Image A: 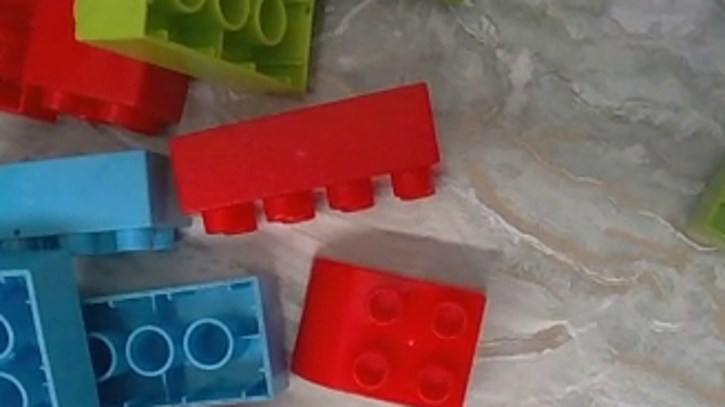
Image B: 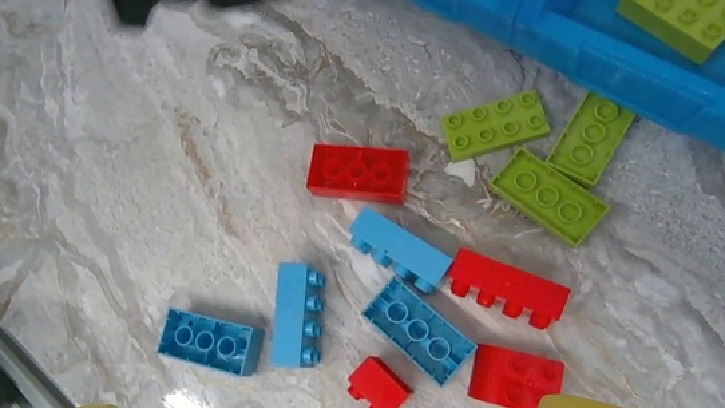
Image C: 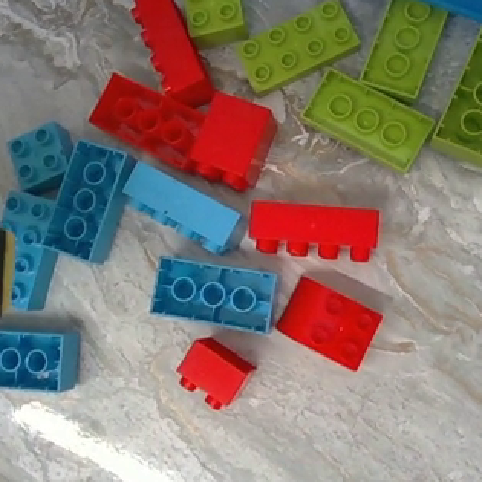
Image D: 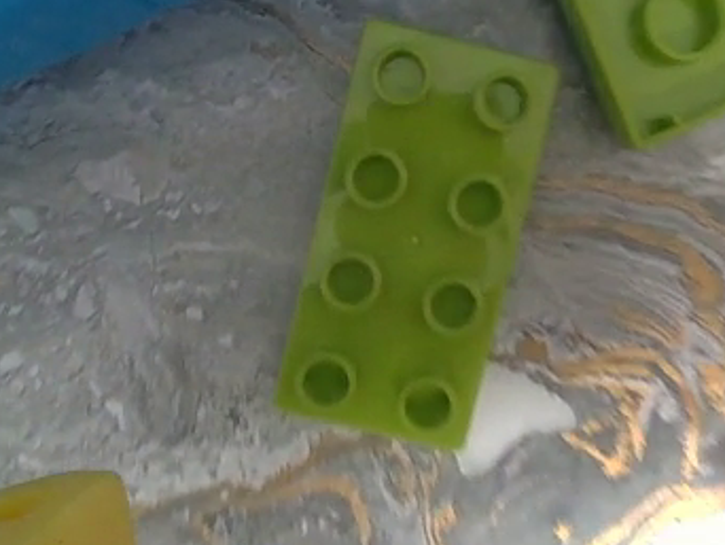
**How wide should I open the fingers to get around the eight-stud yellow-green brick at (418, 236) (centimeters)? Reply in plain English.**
Close to 3.1 cm.

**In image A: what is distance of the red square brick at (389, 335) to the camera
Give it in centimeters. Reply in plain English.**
Looks like 21.6 cm.

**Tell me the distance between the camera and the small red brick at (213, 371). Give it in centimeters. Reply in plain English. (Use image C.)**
Approximately 29.7 cm.

